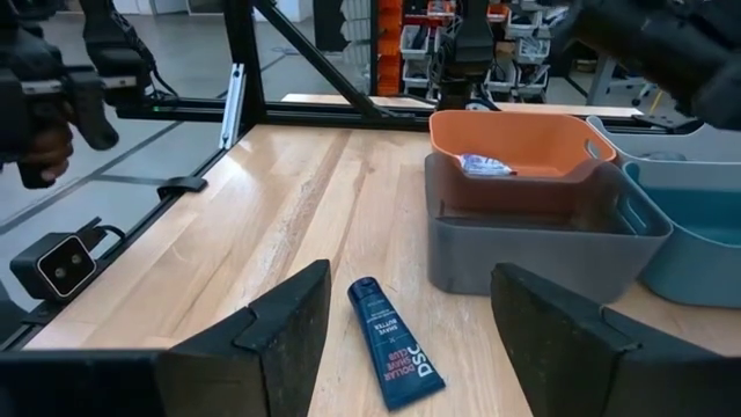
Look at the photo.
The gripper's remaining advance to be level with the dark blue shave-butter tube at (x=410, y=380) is 4.4in.
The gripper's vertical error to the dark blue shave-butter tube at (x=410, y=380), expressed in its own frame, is 6.0in down.
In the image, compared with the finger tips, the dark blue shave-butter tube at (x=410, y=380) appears lower.
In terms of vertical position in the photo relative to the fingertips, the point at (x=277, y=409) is further down.
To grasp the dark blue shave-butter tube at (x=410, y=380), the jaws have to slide right.
